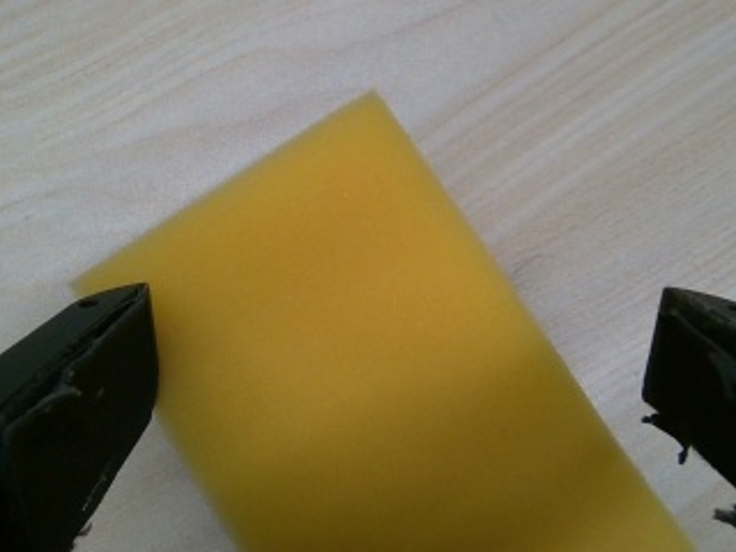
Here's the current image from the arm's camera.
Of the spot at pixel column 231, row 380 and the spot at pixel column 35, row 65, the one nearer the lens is the spot at pixel column 231, row 380.
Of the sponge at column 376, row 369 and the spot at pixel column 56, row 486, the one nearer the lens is the spot at pixel column 56, row 486.
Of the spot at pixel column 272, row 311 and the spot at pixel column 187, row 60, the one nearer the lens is the spot at pixel column 272, row 311.
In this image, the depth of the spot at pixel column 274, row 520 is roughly 10 cm.
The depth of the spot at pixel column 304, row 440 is 10 cm.
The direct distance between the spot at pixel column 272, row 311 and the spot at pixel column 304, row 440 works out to 3 cm.
